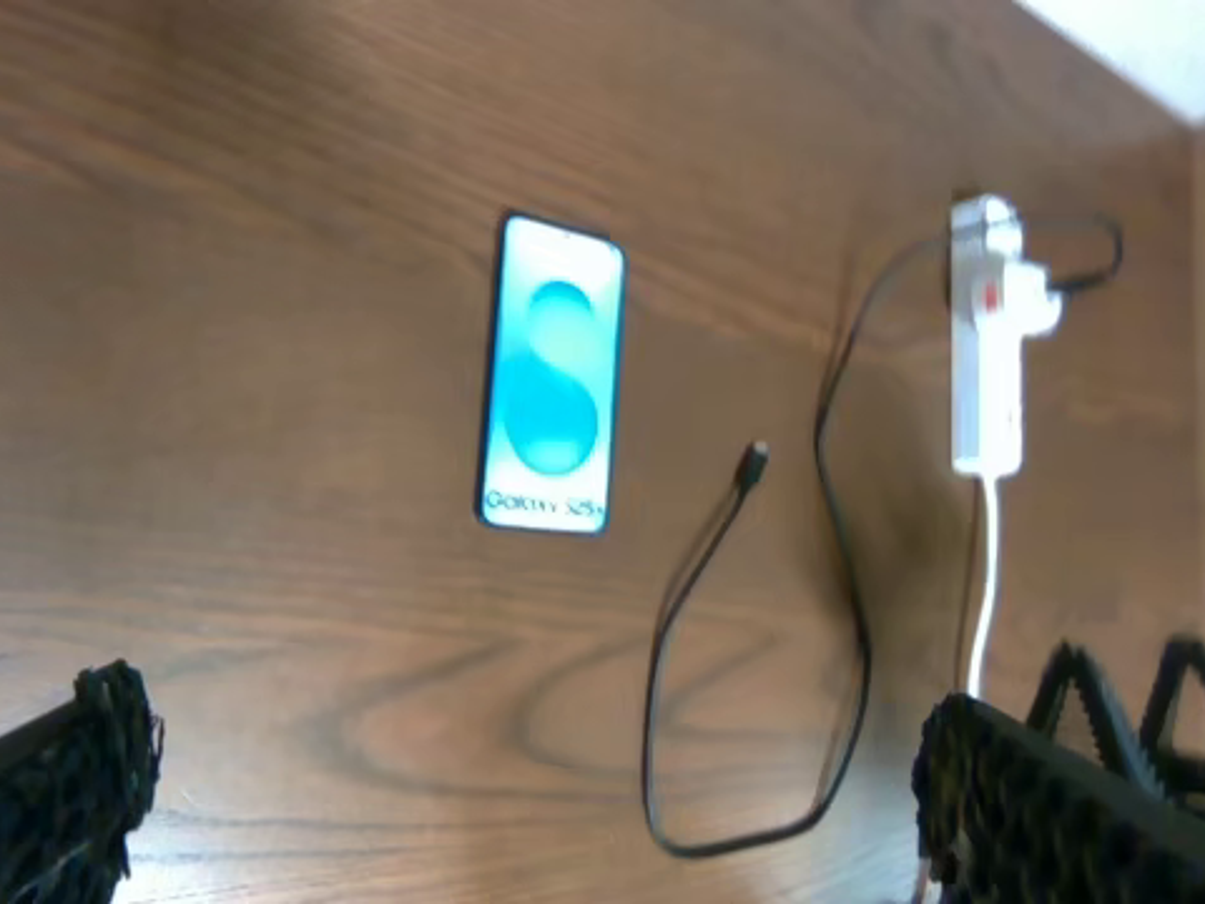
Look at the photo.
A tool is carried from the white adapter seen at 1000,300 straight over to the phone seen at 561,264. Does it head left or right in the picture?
left

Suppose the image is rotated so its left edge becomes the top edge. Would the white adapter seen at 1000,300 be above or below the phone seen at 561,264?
below

